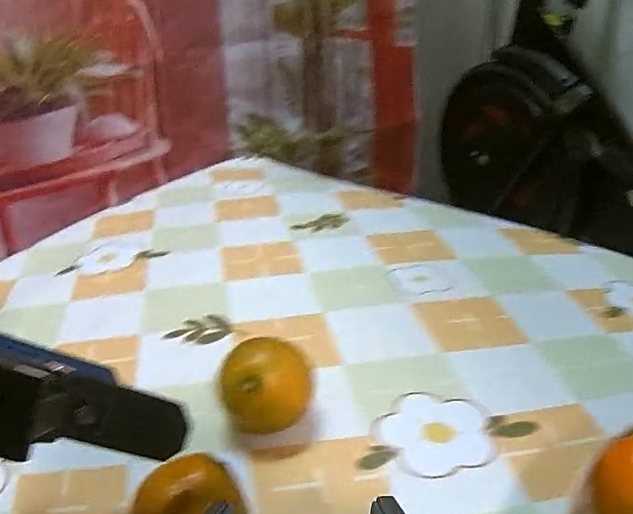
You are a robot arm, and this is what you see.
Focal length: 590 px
farther one between the spot at pixel <349, 364> and the spot at pixel <553, 120>: the spot at pixel <553, 120>
viewer distance to the spot at pixel <608, 24>: 122.5cm
the spot at pixel <40, 186> depth estimate: 89.0cm
closer to viewer the spot at pixel <126, 4> vs the spot at pixel <586, 205>: the spot at pixel <126, 4>
camera range to the spot at pixel <372, 420>: 26.3cm
